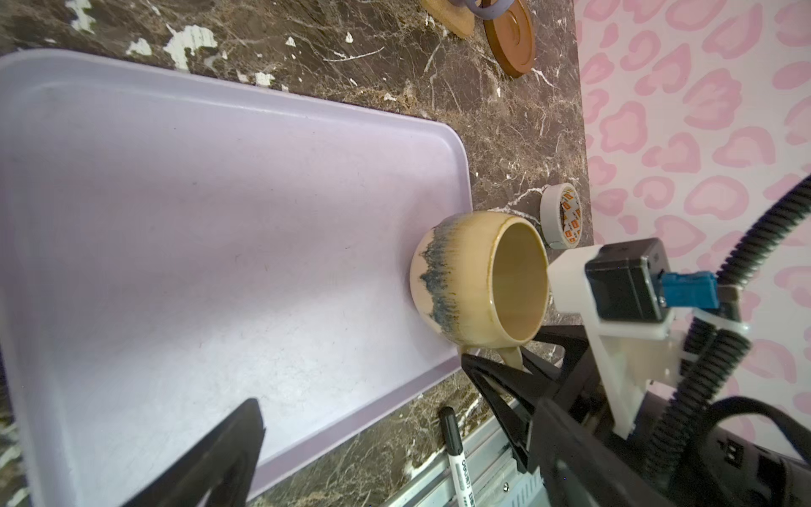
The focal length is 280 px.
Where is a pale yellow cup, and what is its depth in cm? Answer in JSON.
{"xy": [480, 282], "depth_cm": 17.7}
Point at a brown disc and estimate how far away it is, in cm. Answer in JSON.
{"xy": [511, 34], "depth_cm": 37.1}
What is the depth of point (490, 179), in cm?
34.2
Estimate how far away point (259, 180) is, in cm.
18.1
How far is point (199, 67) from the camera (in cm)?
16.6
